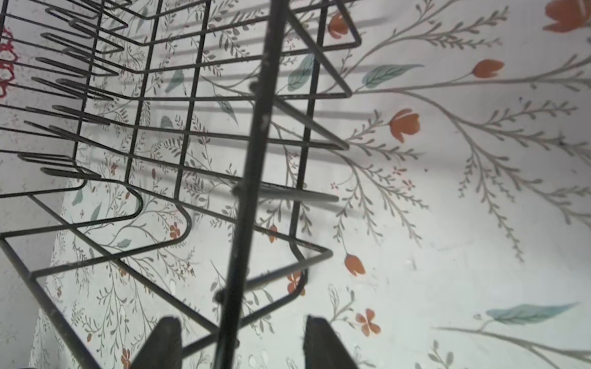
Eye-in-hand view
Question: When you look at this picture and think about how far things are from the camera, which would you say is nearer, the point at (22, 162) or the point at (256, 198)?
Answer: the point at (256, 198)

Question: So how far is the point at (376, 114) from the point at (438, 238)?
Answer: approximately 2.6 inches

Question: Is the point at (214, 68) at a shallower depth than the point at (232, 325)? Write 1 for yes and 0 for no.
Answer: 0

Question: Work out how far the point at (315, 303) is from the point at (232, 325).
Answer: approximately 5.2 inches

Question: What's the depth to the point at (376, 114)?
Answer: approximately 7.7 inches

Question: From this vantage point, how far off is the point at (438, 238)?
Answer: approximately 6.9 inches

